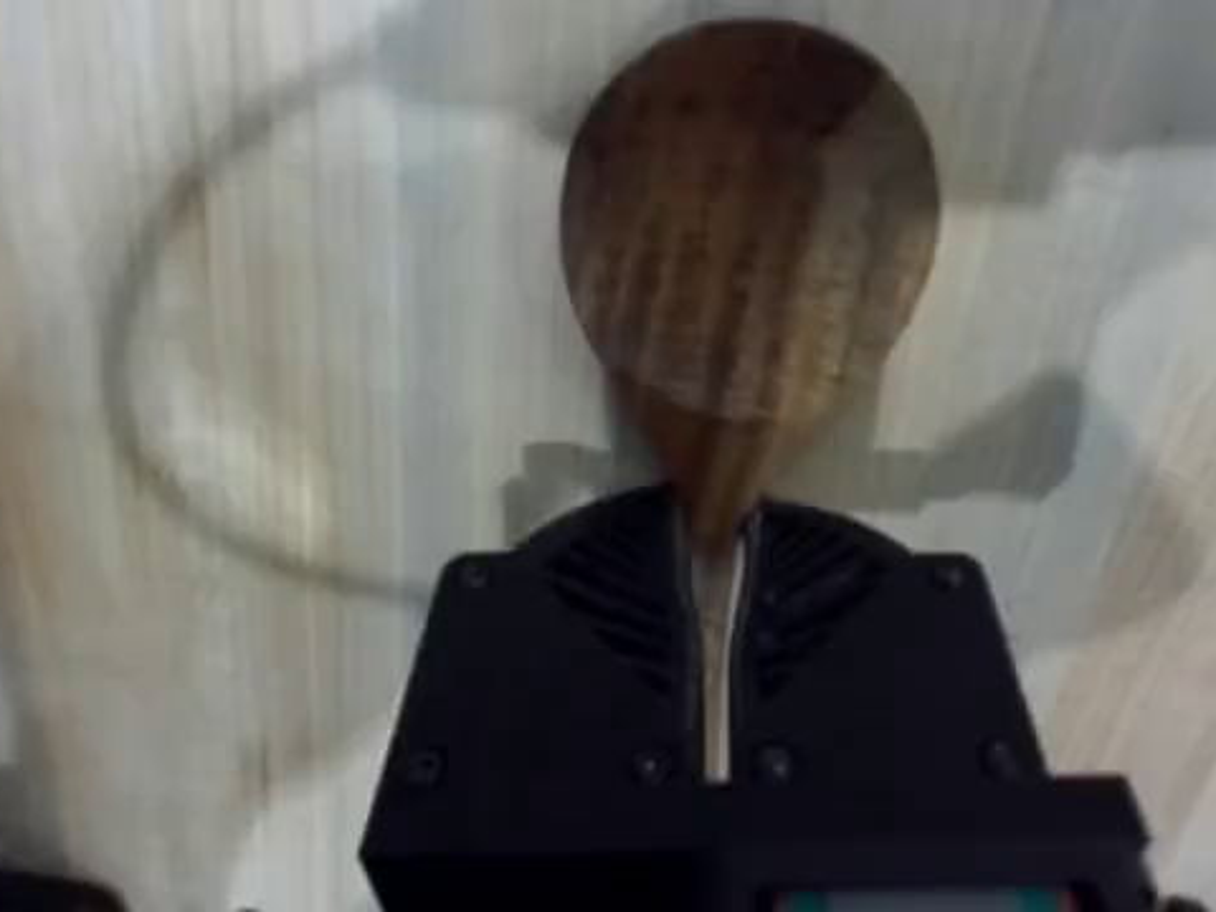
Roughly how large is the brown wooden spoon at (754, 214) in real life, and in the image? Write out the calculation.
Physical size ≈ 8.2 cm
Edge pixels: (613, 381), (881, 66)
Size in pixels = √((881 − 613)² + (381 − 66)²) = 414 px
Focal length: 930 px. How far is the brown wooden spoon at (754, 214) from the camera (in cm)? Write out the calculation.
Depth = focal length × physical size / size in pixels = 930 × 8.2 / 414 = 18.4 cm
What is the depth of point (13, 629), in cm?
23.5
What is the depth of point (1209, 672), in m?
0.223
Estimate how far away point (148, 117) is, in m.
0.180
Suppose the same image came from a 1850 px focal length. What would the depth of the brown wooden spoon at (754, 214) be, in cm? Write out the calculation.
Depth = focal length × physical size / size in pixels = 1850 × 8.2 / 414 = 36.6 cm
